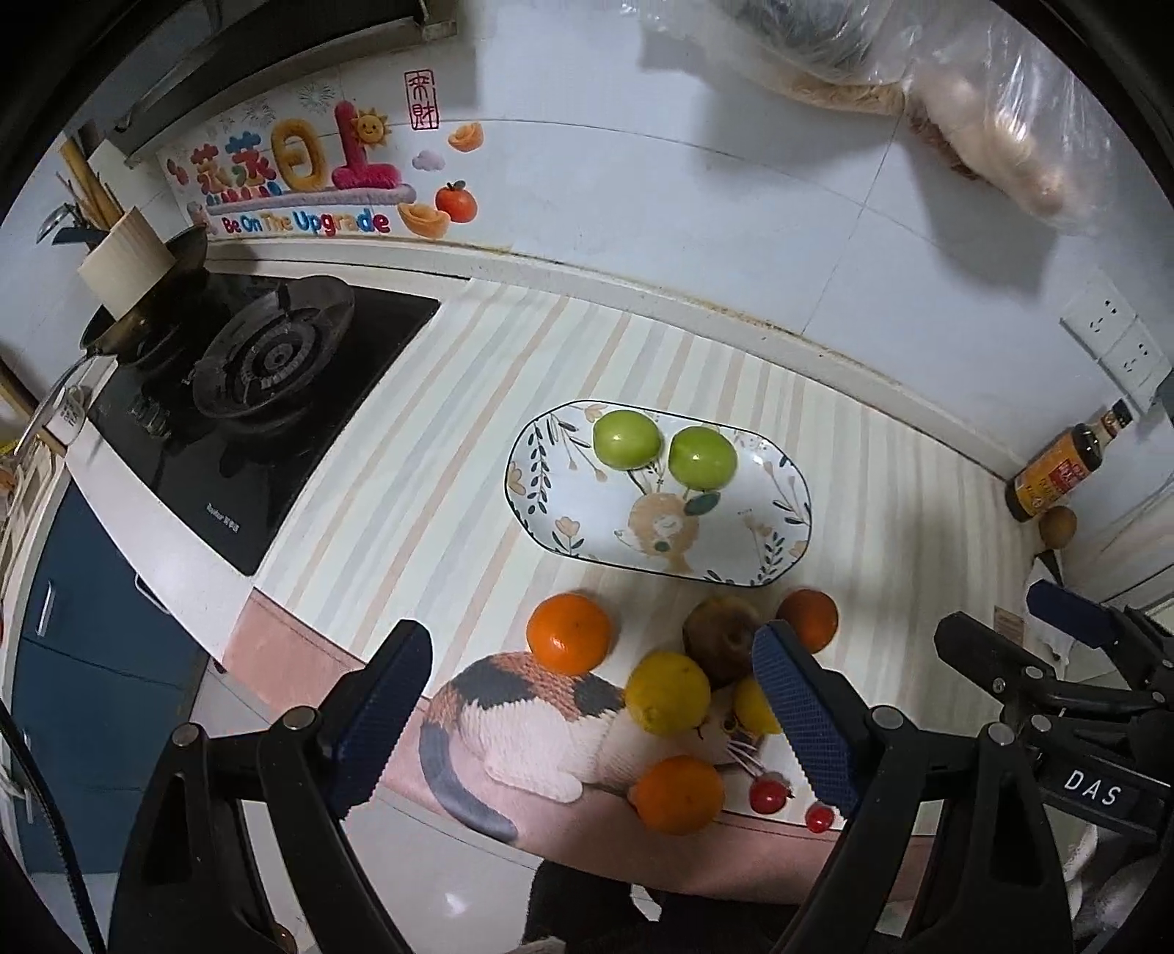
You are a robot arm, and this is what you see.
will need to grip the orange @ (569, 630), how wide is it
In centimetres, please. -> 6 centimetres
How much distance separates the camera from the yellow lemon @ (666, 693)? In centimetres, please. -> 28 centimetres
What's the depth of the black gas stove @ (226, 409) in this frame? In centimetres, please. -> 40 centimetres
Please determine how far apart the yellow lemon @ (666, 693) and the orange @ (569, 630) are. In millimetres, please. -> 81 millimetres
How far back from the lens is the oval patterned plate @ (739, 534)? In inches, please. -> 15 inches
